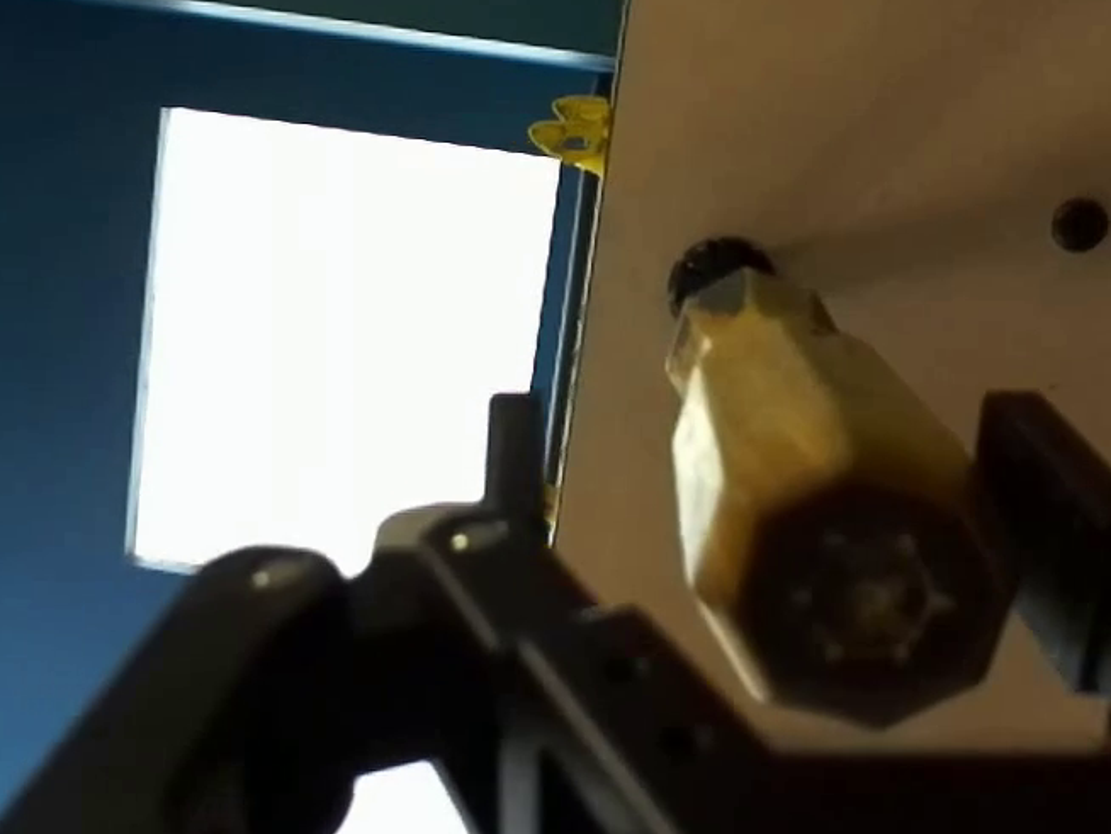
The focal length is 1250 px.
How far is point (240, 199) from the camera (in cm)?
287.3
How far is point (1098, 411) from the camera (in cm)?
31.9
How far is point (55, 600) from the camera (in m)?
3.085
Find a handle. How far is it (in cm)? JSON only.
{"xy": [773, 401], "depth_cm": 15.4}
